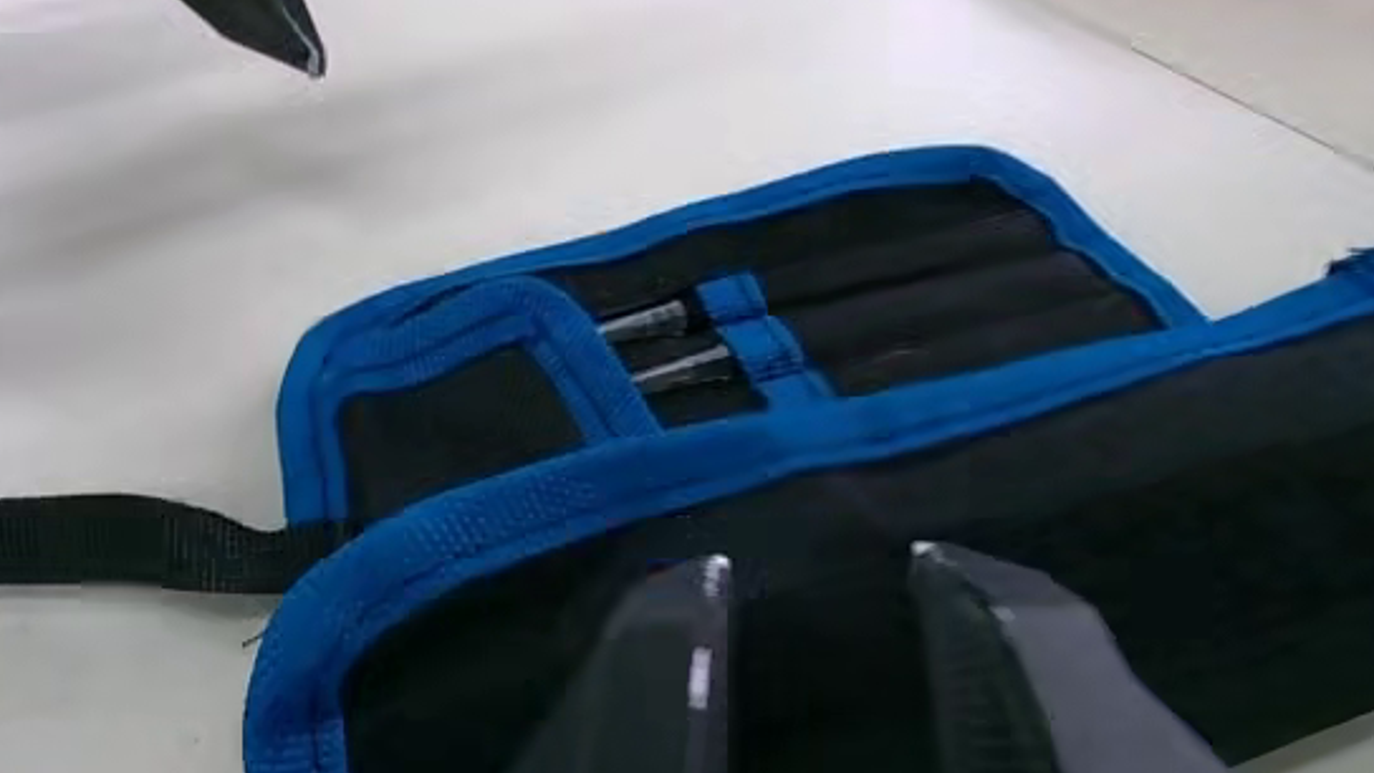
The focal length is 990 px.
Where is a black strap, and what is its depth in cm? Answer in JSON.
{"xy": [23, 541], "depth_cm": 15.8}
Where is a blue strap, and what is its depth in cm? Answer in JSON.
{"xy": [774, 365], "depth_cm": 19.0}
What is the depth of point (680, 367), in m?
0.183
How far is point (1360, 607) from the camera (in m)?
0.137
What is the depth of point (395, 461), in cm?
17.5
